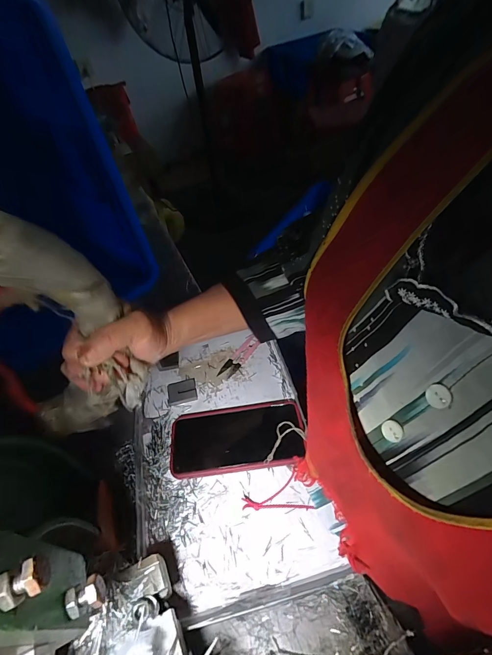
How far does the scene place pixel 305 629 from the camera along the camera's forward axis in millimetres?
306

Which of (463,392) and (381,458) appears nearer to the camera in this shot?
(463,392)

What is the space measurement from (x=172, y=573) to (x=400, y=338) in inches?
12.54

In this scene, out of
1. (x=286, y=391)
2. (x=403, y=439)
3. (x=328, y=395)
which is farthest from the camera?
(x=286, y=391)

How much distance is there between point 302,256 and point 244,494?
269 mm

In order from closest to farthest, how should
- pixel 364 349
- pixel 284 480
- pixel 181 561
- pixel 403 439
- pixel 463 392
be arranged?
pixel 463 392 → pixel 403 439 → pixel 364 349 → pixel 181 561 → pixel 284 480

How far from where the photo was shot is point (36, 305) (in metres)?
0.246

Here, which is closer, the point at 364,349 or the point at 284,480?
the point at 364,349

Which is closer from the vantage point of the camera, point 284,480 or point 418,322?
point 418,322

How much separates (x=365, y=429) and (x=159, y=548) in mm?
269

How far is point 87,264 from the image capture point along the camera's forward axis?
0.247m

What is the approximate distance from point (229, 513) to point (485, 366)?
304mm

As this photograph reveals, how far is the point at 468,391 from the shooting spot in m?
0.170

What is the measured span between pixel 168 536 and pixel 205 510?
0.146ft

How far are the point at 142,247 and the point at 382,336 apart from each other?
488 millimetres

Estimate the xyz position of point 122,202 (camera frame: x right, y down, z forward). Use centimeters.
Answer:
(-19.5, -19.7, 53.7)

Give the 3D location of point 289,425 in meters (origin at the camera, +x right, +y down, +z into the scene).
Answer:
(0.052, 0.117, 0.406)

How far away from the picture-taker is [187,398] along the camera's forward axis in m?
0.464

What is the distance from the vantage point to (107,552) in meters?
0.303

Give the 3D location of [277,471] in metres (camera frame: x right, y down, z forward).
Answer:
(0.036, 0.166, 0.392)

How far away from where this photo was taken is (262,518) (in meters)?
0.360

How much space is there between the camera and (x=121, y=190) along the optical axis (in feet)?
1.683

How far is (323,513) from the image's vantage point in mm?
309
